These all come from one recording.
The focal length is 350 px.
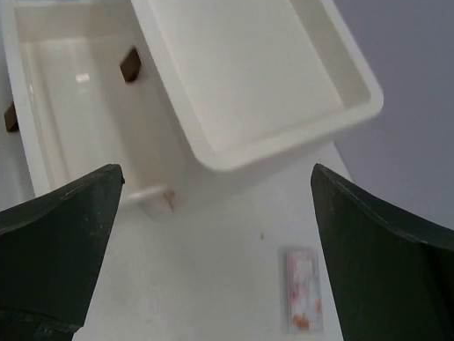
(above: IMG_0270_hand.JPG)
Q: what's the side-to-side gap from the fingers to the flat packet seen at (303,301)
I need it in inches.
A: Right by 4 inches
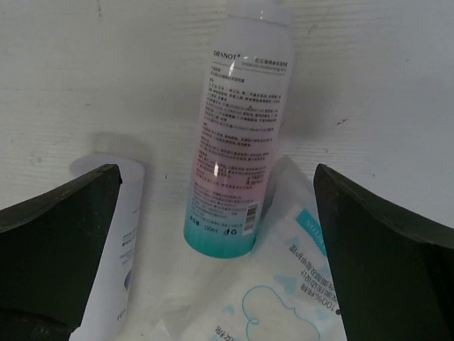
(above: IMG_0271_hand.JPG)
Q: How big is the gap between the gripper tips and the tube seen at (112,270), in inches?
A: 5 inches
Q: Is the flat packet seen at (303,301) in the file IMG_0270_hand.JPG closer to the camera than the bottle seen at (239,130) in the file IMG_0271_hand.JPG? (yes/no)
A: No
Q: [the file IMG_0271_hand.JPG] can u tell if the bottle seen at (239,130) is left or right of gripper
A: Right
